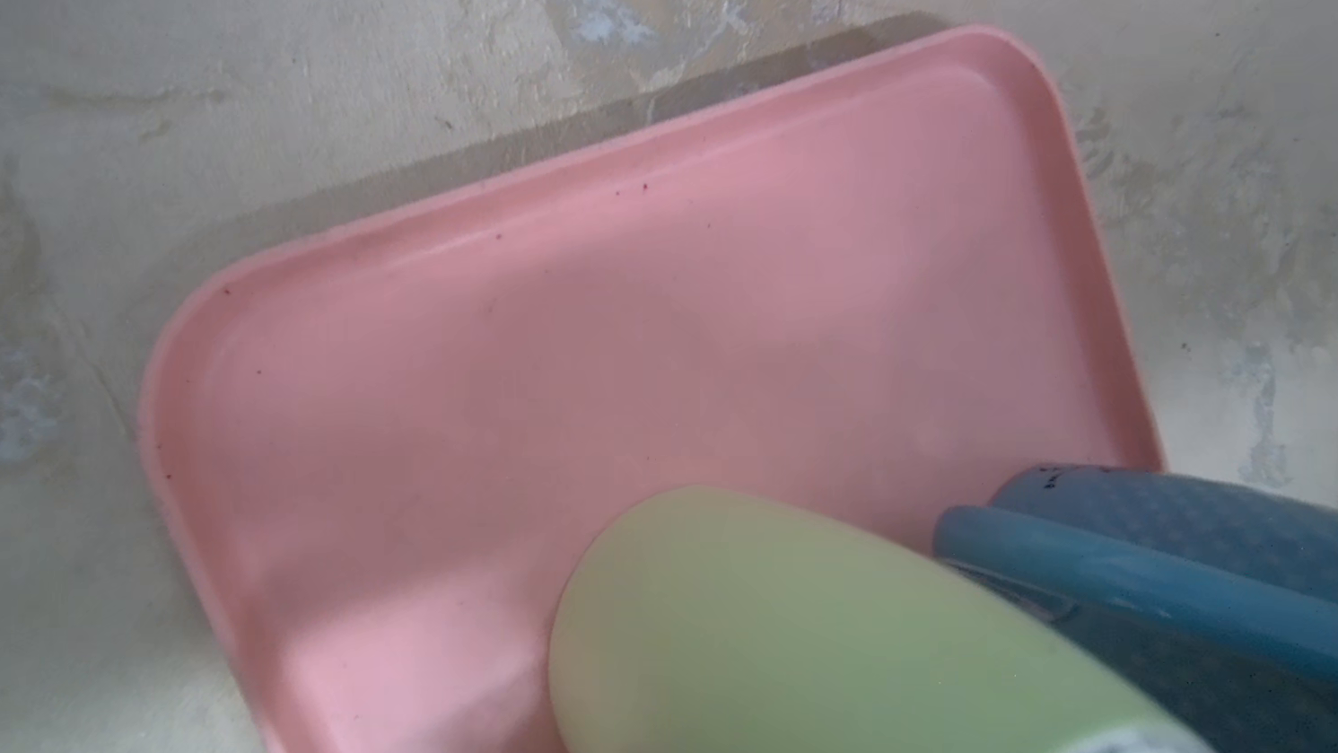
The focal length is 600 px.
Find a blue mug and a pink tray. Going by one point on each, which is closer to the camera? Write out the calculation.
Blue mug: at (1309, 627), depth ≈ 11.5 cm
Pink tray: at (789, 298), depth ≈ 17.5 cm
Compare the depths: 11.5 < 17.5
Answer: blue mug
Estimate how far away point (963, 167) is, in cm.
19.5
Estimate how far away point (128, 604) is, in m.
0.128
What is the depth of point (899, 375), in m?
0.186
